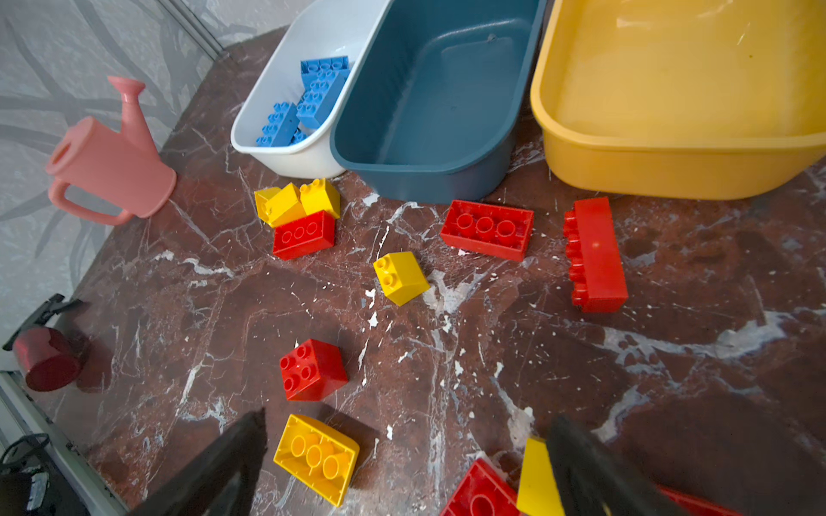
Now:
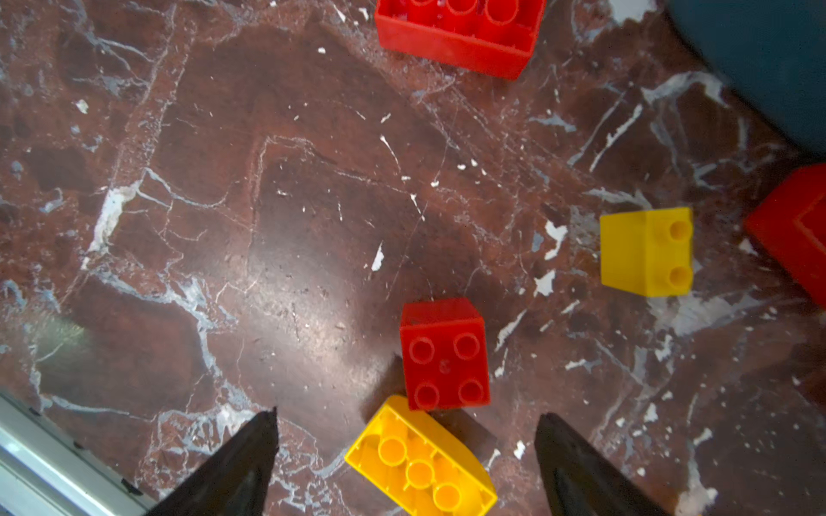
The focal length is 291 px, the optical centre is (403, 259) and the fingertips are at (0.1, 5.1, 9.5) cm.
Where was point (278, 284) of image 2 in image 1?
[254, 383]
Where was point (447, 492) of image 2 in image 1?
[330, 463]
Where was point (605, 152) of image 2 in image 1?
[380, 250]
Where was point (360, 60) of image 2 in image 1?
[281, 269]
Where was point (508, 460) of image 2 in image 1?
[385, 444]
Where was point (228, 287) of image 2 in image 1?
[233, 395]
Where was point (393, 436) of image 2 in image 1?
[298, 435]
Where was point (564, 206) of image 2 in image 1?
[370, 280]
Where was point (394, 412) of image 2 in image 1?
[295, 417]
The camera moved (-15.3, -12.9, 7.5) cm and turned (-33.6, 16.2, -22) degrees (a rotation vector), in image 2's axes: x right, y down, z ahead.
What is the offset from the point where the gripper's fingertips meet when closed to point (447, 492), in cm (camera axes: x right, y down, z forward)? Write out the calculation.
Same point in image 1: (330, 463)
Lens distortion: small
Without the rotation = (330, 463) rotated by (33.6, -16.2, 22) degrees = (215, 227)
Disparity in y = 227 - 492 = -265 px
Pixels from centre = 227 - 259 = -32 px
Depth = (focal length * move down - pixels from centre * move ahead) / disparity = (291 * (-12.9) - (-32) * 7.5) / (-265) = (-3753.9 - (-240)) / (-265) = -3513.9 / (-265) = 13.3 cm
Right of the camera: about 2.0 cm
Down from the camera: about 10.0 cm
From the fingertips = (right, down, depth) - fingertips = (2.0, 10.0, 13.3) - (0.1, 5.1, 9.5) = (1.9, 4.9, 3.8) cm
If I closed now, would that point be between the fingertips? no
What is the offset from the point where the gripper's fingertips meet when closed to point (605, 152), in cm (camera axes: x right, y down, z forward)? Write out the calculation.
Same point in image 1: (380, 250)
Lens distortion: small
Without the rotation = (380, 250) rotated by (33.6, -16.2, 22) degrees = (323, 16)
Disparity in x = 323 - 605 = -282 px
Pixels from centre = 323 - 403 = -80 px
Depth = (focal length * move right - pixels from centre * move ahead) / disparity = (291 * (-15.3) - (-80) * 7.5) / (-282) = (-4452.3 - (-600)) / (-282) = -3852.3 / (-282) = 13.7 cm
Right of the camera: about 9.6 cm
Down from the camera: about -4.7 cm
From the fingertips = (right, down, depth) - fingertips = (9.6, -4.7, 13.7) - (0.1, 5.1, 9.5) = (9.5, -9.8, 4.2) cm
If I closed now, would that point be between the fingertips? no
